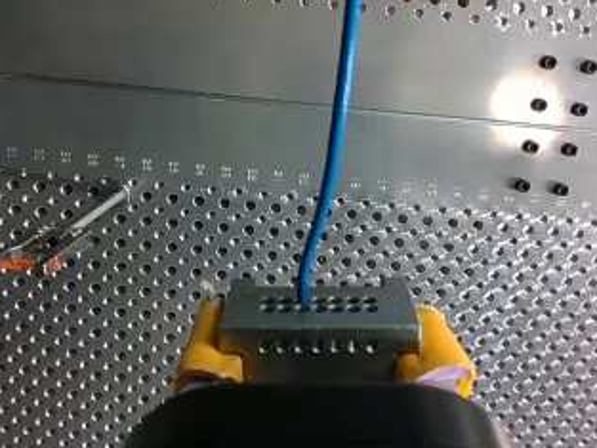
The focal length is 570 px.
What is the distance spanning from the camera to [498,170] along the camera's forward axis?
43.8 cm

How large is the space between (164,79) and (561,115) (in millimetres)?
293

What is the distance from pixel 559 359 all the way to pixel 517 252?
4.24 inches

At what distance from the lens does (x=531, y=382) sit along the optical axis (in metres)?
0.488

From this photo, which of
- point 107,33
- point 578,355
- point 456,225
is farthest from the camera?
point 578,355

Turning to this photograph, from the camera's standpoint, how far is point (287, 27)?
411 millimetres

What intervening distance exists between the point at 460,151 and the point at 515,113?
0.157 ft

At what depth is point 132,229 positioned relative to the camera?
1.497ft

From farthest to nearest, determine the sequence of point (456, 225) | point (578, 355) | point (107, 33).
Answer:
point (578, 355) > point (456, 225) > point (107, 33)

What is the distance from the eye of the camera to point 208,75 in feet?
1.380

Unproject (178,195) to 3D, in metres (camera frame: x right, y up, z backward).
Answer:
(-0.093, 0.022, -0.446)

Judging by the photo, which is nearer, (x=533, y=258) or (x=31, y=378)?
(x=533, y=258)

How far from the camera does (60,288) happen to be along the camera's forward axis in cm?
46.7

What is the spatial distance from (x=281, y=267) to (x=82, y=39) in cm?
22.2

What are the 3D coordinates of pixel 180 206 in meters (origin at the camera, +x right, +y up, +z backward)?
(-0.092, 0.013, -0.448)

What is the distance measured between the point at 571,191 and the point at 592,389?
0.180m

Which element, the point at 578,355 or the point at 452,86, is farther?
the point at 578,355

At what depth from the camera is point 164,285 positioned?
0.466 meters

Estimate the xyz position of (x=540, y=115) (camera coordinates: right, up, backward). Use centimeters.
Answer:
(18.0, 8.1, -42.6)

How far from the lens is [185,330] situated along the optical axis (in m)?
0.477

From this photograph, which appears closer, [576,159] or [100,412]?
[576,159]

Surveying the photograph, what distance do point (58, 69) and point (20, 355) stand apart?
23.8cm

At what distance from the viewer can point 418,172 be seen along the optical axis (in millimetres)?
439
